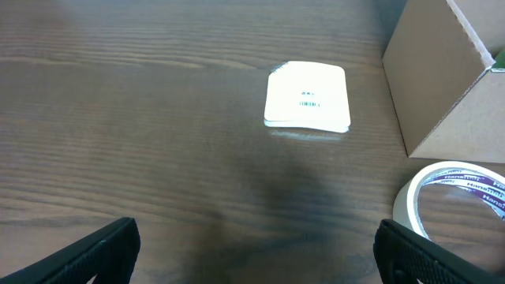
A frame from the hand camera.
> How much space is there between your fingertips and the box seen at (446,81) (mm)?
Around 174mm, I'd say.
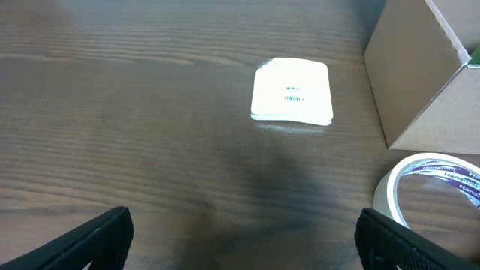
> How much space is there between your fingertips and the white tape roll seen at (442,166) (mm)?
Around 187mm, I'd say.
